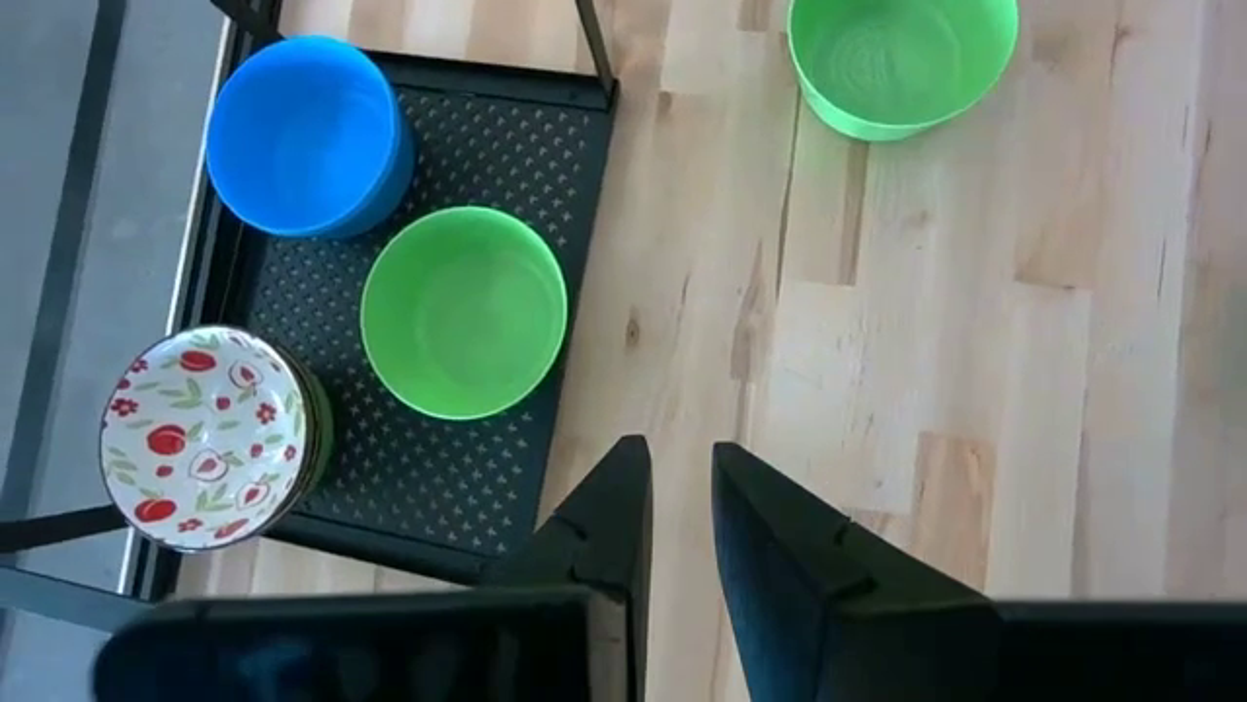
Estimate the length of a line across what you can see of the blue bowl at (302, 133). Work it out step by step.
Real span ~ 12.4 cm
Edges: (207, 136), (412, 136)
Span in the image = 412 - 207 = 205 px
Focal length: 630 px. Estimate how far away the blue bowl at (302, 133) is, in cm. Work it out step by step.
Depth = focal length * real span / span in the image = 630 * 12.4 / 205 = 38.1 cm
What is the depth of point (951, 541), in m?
0.353
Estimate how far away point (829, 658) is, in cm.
5.8
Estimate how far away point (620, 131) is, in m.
0.397
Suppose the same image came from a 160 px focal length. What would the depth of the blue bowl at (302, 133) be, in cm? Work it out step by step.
Depth = focal length * real span / span in the image = 160 * 12.4 / 205 = 9.7 cm
